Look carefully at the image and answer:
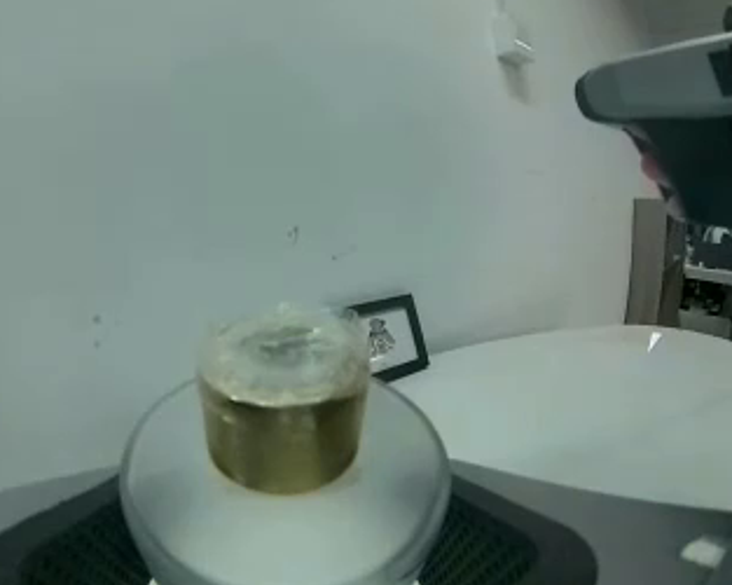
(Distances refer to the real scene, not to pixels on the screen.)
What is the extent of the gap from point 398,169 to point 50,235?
0.461 m

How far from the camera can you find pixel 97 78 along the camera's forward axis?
0.860 ft

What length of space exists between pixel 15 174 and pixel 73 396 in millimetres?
245

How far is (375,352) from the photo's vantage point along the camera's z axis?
1.630 feet

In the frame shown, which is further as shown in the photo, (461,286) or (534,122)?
(534,122)

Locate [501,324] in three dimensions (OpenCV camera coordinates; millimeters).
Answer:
(280, 64, 730)

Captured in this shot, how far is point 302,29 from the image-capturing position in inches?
15.62

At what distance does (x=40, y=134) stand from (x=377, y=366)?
49.4 cm

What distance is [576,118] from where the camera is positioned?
896 mm

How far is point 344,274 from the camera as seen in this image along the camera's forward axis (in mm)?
483

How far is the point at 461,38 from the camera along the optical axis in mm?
582

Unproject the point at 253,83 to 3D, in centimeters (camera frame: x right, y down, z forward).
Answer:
(-12.4, -25.3, 37.0)

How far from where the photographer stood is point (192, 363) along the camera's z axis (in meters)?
0.369

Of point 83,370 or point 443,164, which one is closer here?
point 83,370

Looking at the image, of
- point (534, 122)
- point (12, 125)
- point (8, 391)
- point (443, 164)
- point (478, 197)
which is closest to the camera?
point (12, 125)

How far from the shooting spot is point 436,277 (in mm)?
593

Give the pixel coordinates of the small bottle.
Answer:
(286, 473)

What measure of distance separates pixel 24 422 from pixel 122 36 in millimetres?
440
